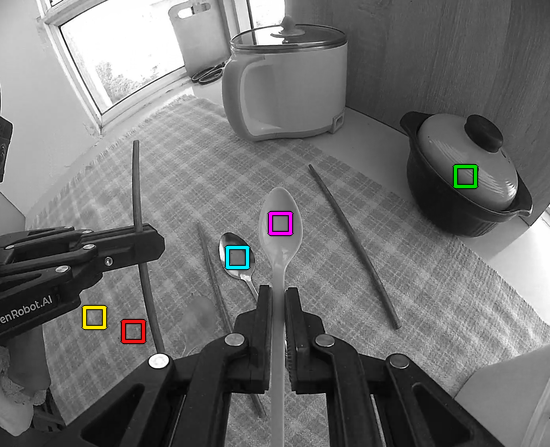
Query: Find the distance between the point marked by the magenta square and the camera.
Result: About 129mm.
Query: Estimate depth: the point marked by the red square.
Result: About 218mm.
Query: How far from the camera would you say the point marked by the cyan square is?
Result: About 250mm.
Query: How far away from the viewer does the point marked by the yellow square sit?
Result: About 228mm.
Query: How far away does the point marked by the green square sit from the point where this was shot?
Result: About 182mm.
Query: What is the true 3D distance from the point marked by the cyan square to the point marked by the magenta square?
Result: About 133mm.
